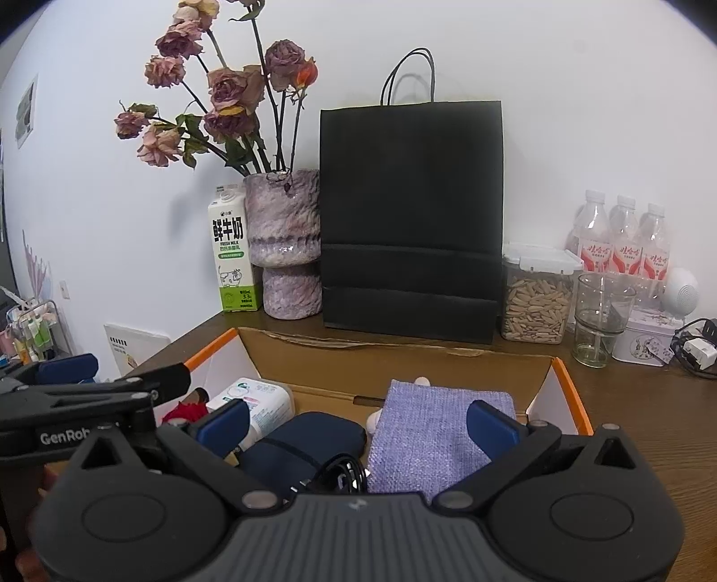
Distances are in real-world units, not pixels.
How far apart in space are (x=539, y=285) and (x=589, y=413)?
18.4cm

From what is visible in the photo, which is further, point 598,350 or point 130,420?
point 598,350

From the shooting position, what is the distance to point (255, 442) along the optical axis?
0.239 metres

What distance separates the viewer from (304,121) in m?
0.504

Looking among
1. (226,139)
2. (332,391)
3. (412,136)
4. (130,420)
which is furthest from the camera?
(226,139)

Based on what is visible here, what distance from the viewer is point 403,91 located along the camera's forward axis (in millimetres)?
439

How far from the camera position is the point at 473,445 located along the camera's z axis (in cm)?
18.9

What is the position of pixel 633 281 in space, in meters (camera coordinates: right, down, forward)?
(0.424, -0.065, 0.384)

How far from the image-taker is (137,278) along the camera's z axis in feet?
2.680

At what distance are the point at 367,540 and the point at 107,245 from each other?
1.157 meters

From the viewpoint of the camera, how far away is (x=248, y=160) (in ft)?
1.494

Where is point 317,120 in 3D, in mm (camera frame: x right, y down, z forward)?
(-73, -351, 497)

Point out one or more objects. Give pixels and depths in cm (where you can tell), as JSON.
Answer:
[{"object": "navy pouch", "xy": [305, 441], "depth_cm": 23.4}, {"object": "black cable", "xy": [339, 475]}, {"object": "cardboard box", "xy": [453, 358], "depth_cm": 29.1}]

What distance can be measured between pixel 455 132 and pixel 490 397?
31.5 centimetres

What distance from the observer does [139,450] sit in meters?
0.070

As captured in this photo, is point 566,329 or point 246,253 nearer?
point 566,329

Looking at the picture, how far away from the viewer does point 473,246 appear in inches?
15.81

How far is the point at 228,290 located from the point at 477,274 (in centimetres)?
42.7
